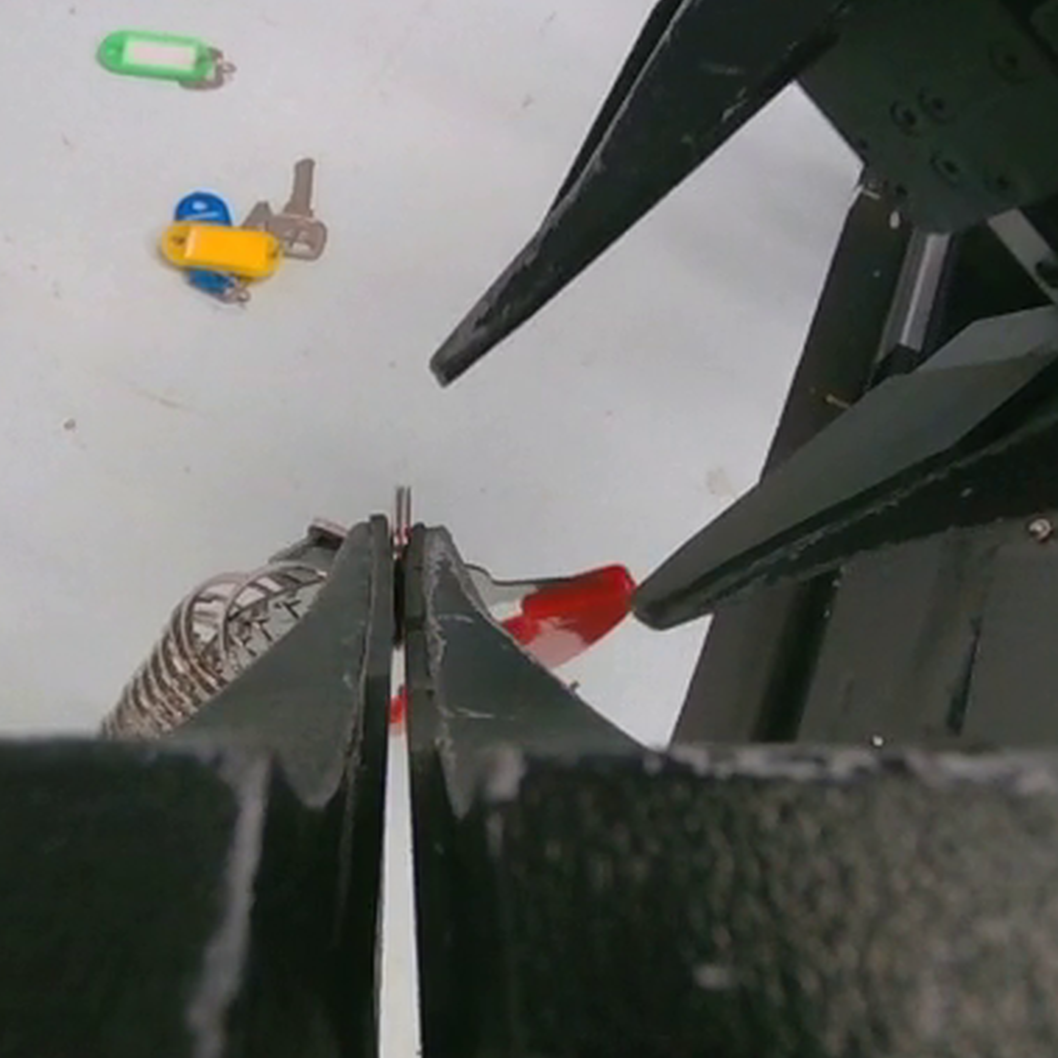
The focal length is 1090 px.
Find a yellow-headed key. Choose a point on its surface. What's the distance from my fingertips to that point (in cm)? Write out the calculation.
Where the fingertips would meet: at (397, 548), depth ≈ 14.9 cm
Yellow-headed key: at (194, 244), depth ≈ 44.1 cm
Forward = object depth - fingertip depth = 44.1 - 14.9 = 29.2 cm
Right of the fingertips ≈ -8.6 cm
Down from the fingertips ≈ -8.8 cm
Straight-line distance = sqrt(forward^2 + right^2 + down^2) = sqrt(29.2^2 + (-8.6)^2 + (-8.8)^2) = 31.7 cm
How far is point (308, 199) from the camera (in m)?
0.471
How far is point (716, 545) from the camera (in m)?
0.166
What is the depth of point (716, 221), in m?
0.517
